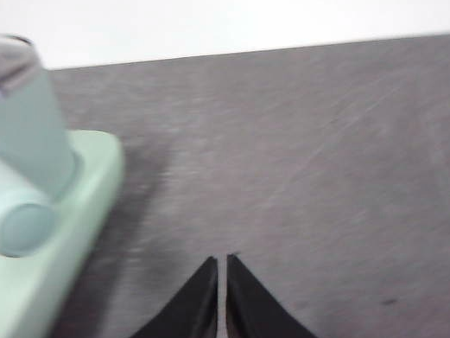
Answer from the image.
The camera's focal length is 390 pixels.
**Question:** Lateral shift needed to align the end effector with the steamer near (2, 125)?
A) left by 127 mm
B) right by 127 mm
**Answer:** A)

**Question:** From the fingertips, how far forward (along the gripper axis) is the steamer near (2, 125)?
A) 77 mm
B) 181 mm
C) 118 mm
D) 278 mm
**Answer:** C)

